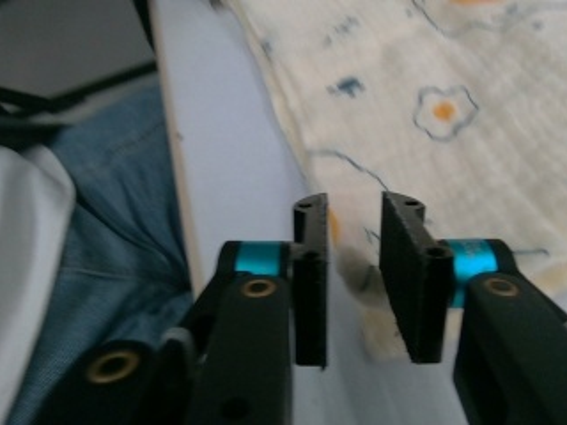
Operator: How far apart, point to point, are the cloth at <488, 114> and the spot at pixel <360, 319> in centimeters?
Robot: Around 10.1 cm, point to point.
Operator: From where this photo was taken, how far away is the cloth at <488, 114> in centimeters?
Robot: The depth is 15.4 cm.
Operator: What's the camera's distance to the spot at pixel <57, 38> in centimeters?
Robot: The spot at pixel <57, 38> sits about 167.6 cm away.
Operator: Taking 20 cm as the threshold, is the spot at pixel <78, 282> beyond it from the camera?
Robot: Yep
Operator: Quick one: the spot at pixel <174, 117> or the spot at pixel <484, 52>, which is farther out from the camera?
Robot: The spot at pixel <174, 117> is deeper.
